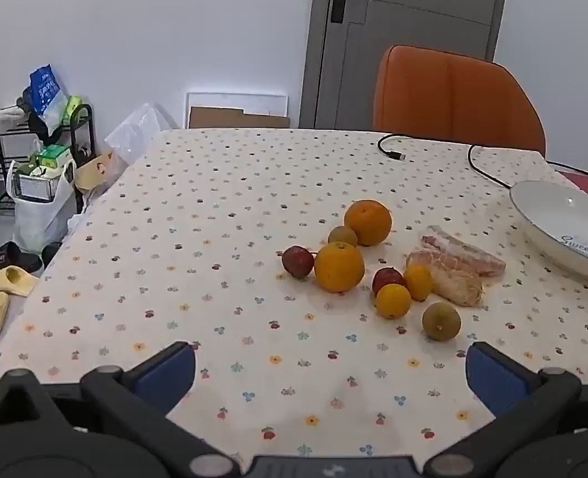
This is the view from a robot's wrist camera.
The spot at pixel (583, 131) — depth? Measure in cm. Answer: 110.7 centimeters
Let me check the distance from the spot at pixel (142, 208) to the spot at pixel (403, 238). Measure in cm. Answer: 26.0 centimeters
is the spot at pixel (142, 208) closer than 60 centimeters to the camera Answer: yep
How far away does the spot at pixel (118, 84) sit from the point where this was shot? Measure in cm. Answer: 166.5 centimeters
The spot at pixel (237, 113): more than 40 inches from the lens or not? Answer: yep
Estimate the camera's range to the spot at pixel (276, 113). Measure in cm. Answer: 176.6 centimeters
